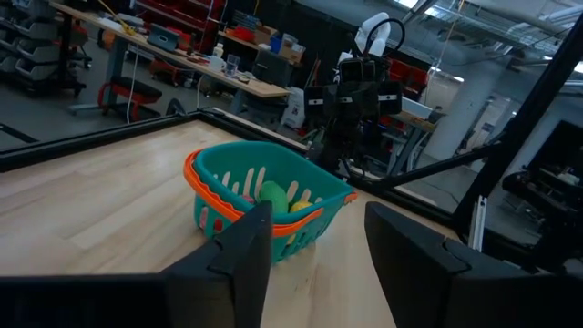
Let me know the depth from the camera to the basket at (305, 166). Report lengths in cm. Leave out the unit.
48.3
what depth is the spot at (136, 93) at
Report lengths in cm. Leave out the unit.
273.2
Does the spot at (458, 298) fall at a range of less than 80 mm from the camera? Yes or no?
yes
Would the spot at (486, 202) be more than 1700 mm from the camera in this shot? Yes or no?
no
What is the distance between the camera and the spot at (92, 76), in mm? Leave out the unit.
3303
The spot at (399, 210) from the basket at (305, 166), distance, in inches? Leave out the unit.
14.7
